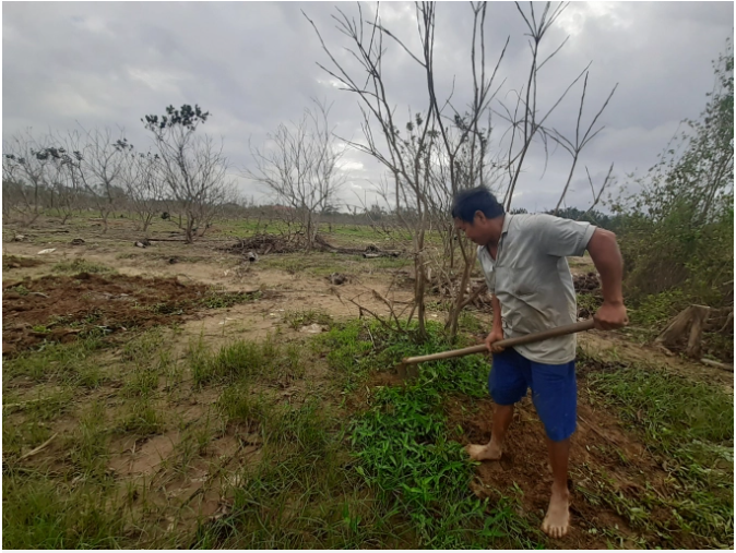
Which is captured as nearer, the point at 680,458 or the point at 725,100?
the point at 680,458

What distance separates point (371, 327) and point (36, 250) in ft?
32.7

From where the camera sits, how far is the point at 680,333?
151 inches

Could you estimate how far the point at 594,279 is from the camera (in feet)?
20.6

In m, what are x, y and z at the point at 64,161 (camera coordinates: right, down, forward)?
(-14.27, -5.40, 15.88)

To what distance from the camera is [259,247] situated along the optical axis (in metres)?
11.6

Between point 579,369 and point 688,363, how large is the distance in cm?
142

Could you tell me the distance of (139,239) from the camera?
11.9m

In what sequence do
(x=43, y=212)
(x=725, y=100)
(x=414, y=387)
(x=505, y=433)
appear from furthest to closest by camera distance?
(x=43, y=212) > (x=725, y=100) > (x=414, y=387) > (x=505, y=433)

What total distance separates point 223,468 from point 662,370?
12.5ft

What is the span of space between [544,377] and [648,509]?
982 millimetres

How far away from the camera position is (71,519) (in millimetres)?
1451

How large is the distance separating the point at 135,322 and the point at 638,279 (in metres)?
7.16

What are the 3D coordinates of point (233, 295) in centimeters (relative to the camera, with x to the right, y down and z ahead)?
(-209, 29, 523)

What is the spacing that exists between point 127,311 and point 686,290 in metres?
7.10

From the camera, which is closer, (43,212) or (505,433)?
(505,433)

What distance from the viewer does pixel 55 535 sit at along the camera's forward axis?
1395 mm

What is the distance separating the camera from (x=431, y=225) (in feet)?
10.1

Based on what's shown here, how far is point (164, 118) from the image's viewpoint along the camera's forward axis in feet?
43.8

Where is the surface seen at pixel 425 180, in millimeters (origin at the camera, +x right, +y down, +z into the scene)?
(458, -767, 2693)

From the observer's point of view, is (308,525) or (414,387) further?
(414,387)

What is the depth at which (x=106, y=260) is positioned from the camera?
8078mm

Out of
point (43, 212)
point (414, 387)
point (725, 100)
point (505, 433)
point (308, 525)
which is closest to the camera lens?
point (308, 525)
